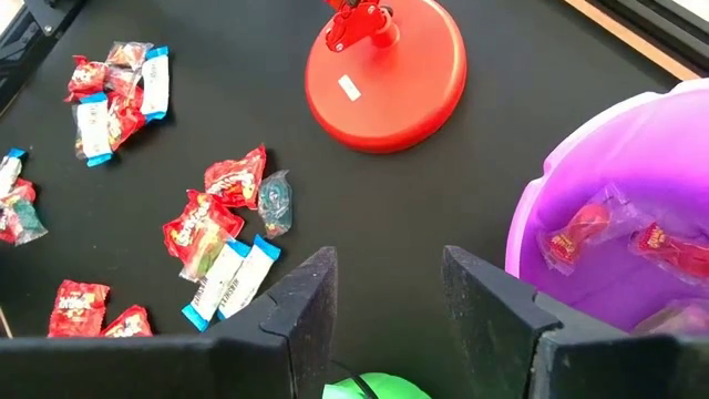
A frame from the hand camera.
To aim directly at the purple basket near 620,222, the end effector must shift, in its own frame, down.
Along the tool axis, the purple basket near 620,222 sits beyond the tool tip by 138 mm.
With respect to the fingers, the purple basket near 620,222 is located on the right.
